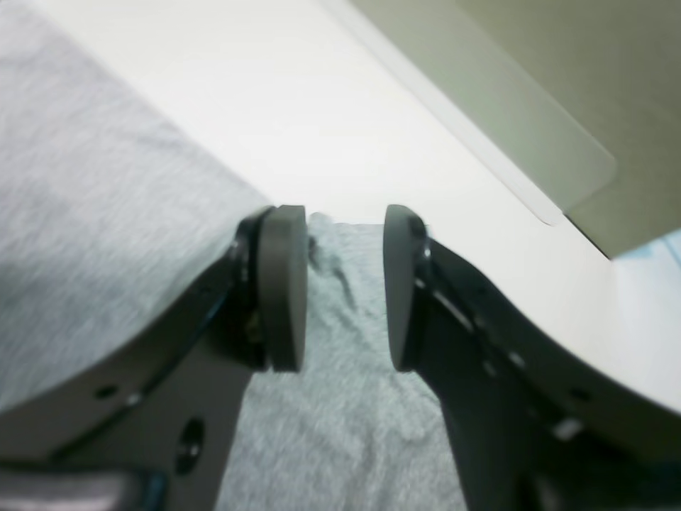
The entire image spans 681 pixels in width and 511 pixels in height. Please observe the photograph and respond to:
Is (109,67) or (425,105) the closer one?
(109,67)

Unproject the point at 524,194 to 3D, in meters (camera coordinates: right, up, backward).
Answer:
(0.258, 0.085, -0.529)

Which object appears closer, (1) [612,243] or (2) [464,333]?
(2) [464,333]

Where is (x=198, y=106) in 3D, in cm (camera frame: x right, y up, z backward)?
(-12.7, 13.4, -36.0)

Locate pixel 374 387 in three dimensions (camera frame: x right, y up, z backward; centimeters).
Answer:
(2.9, -10.9, -31.8)

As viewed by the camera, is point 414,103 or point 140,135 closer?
point 140,135

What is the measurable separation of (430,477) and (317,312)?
161 millimetres

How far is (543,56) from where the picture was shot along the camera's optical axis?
1.495 ft

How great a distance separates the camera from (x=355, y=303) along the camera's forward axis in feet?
1.125

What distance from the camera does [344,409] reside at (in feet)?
0.989

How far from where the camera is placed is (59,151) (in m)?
0.292

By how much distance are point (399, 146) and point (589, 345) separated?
335 millimetres

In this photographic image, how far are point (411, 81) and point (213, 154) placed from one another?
0.311 metres

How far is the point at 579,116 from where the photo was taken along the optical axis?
1.535 ft

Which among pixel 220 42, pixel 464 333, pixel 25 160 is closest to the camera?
pixel 464 333

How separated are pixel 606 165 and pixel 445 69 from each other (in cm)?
24.9

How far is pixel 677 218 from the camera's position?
464 millimetres

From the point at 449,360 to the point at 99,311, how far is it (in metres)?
0.253

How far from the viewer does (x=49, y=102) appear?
0.998 ft

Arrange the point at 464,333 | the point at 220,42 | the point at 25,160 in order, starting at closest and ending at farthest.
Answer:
the point at 464,333 < the point at 25,160 < the point at 220,42

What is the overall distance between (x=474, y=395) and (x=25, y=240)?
297 mm

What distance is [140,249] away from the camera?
287 mm

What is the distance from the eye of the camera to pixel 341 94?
1.477ft
